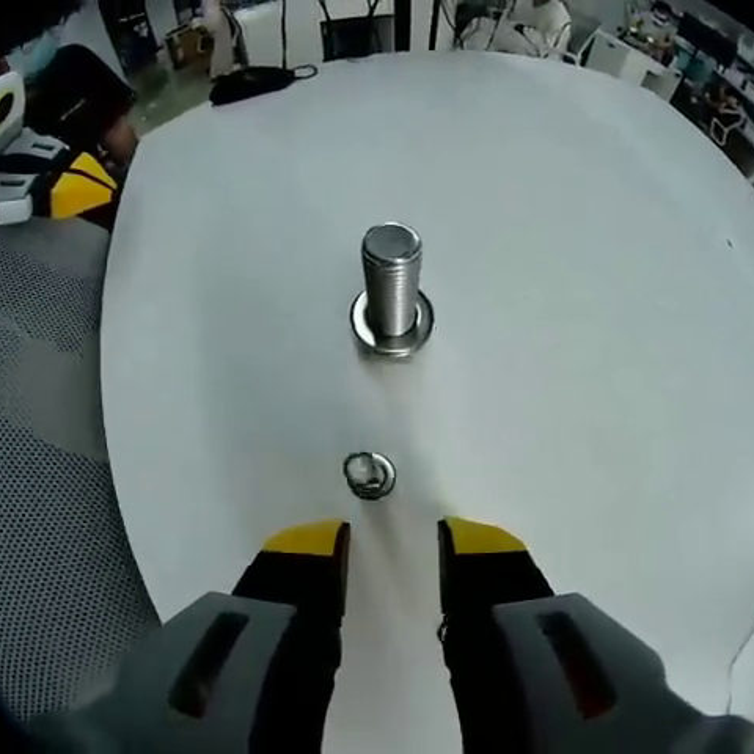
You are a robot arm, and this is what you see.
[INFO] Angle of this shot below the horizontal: 71 degrees
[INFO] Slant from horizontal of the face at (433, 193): 0 degrees
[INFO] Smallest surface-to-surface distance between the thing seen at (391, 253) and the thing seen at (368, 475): 48 mm
